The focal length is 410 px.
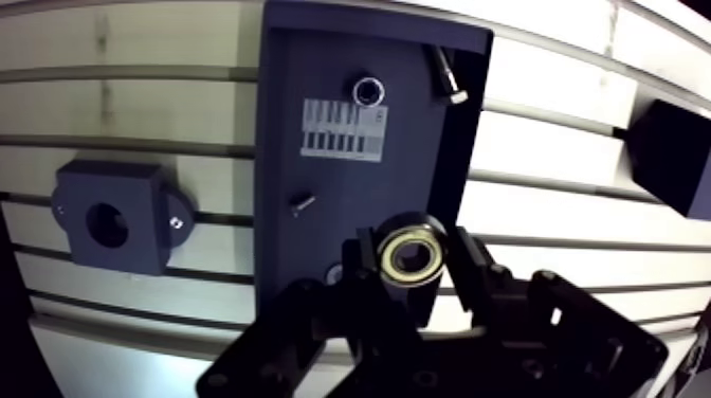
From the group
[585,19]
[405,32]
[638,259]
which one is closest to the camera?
[405,32]

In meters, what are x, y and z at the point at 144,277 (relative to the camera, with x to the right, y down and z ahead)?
(-0.155, 0.059, 0.293)

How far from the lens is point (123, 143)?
0.827 feet

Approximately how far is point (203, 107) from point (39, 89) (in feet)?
0.429

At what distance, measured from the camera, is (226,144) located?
0.822 ft

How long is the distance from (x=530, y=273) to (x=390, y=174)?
15.7 centimetres

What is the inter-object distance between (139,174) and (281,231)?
10.3 centimetres

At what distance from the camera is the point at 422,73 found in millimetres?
231

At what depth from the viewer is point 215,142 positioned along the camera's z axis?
0.819ft

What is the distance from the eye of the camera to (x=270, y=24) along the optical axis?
0.195m

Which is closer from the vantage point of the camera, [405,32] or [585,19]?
[405,32]

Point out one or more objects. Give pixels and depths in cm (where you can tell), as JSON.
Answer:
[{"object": "bearing", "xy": [411, 258], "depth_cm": 18.2}, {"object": "tray", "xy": [316, 65], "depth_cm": 22.7}, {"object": "bolt", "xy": [447, 77], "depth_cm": 22.2}, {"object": "small screw", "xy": [305, 203], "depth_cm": 25.8}, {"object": "small ring", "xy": [368, 89]}, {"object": "worktop", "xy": [549, 212], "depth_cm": 28.6}]

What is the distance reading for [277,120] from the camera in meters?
0.237

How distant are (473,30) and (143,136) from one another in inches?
8.41

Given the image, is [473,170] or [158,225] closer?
[158,225]

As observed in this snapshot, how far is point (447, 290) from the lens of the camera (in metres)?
0.313

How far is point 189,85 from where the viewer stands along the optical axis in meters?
0.233

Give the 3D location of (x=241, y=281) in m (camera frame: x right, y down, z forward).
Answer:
(-0.075, 0.059, 0.300)
